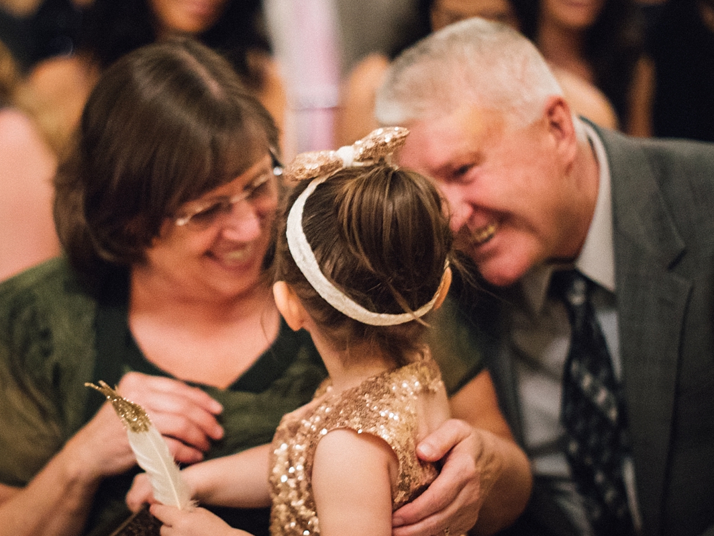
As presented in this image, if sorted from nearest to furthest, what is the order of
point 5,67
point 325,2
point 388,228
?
point 388,228
point 5,67
point 325,2

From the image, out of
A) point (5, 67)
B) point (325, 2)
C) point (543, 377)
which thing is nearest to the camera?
point (543, 377)

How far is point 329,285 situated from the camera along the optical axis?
1.15m

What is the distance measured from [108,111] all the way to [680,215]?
3.01ft

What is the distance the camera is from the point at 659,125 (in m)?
1.87

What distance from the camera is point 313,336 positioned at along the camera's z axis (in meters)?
1.27

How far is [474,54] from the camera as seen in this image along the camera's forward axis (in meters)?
1.56

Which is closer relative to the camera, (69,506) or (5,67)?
(69,506)

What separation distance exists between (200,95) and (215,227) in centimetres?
20

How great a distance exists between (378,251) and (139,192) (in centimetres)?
45

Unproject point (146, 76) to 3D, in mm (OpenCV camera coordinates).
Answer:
(-317, -288, 1404)

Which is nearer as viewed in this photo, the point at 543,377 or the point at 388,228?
the point at 388,228

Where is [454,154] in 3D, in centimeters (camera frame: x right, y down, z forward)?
(15, -17, 149)

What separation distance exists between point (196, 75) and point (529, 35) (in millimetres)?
1164

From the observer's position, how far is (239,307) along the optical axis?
152 cm

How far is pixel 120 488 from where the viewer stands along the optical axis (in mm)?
1429

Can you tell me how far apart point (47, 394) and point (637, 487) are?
99 cm

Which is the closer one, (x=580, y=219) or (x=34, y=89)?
(x=580, y=219)

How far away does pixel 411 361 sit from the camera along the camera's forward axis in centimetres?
129

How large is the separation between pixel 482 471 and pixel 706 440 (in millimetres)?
423

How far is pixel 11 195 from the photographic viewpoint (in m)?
2.00

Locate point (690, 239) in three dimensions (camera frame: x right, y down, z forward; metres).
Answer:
(0.52, -0.04, 1.55)

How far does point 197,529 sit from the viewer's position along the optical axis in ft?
3.70
